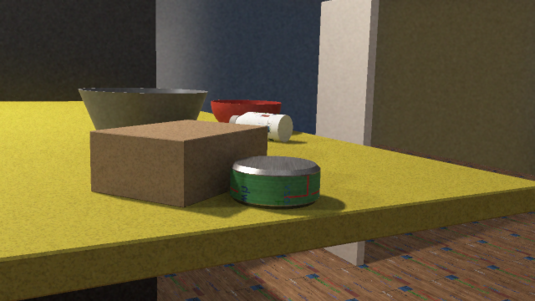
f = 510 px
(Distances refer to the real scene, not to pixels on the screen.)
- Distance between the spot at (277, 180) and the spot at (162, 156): 4.0 inches
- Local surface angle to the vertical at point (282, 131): 1°
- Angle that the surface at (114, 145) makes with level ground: 90°
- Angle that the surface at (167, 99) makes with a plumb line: 21°
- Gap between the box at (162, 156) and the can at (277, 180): 0.3 inches
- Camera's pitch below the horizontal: 9°
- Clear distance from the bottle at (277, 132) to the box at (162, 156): 10.5 inches
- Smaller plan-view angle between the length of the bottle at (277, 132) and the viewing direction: 54°
